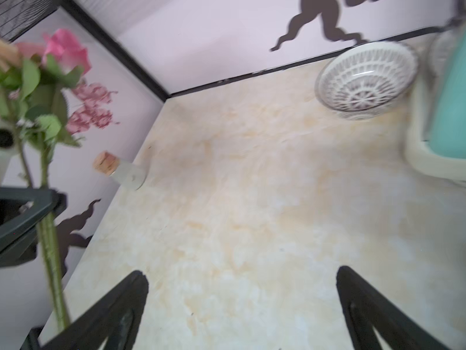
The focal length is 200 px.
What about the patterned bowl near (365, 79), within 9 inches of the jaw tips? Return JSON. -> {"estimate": false}
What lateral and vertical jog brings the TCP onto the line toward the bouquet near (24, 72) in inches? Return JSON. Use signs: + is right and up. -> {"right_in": -9.9, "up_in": 3.1}
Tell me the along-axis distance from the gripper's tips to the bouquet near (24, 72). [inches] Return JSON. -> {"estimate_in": 7.2}
